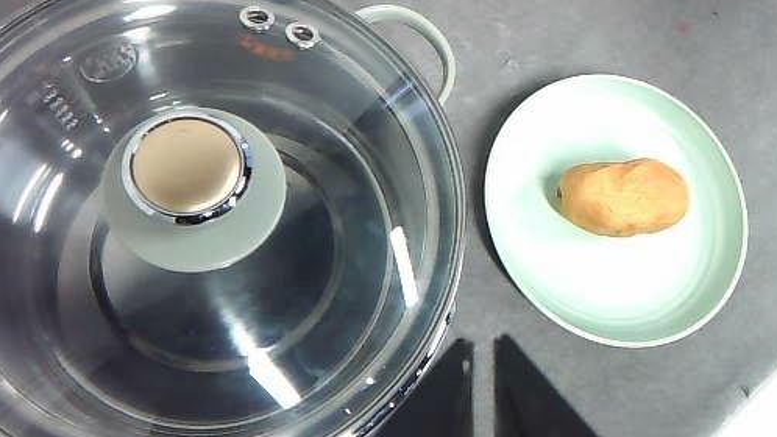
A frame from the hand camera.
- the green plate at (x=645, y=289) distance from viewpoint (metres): 0.517
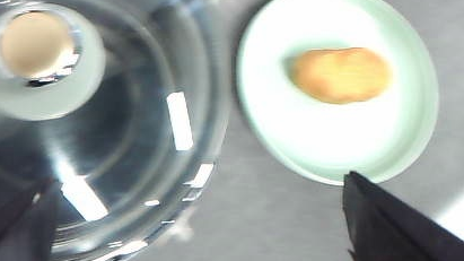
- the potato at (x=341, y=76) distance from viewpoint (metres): 0.469
